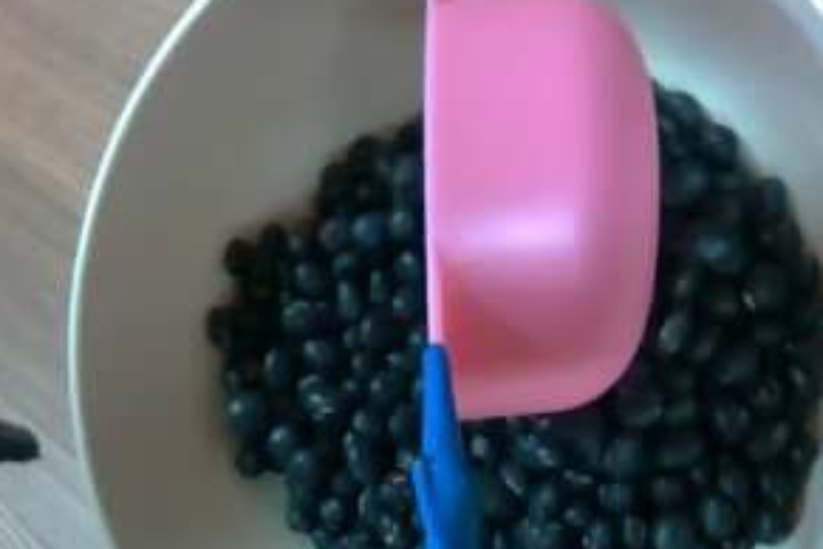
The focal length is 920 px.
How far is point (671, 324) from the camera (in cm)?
18.6
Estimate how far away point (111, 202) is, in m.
0.197
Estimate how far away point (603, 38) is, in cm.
13.4
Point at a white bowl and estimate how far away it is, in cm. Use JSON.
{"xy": [287, 66], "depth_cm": 20.1}
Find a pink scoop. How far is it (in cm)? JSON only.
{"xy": [544, 137], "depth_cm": 12.9}
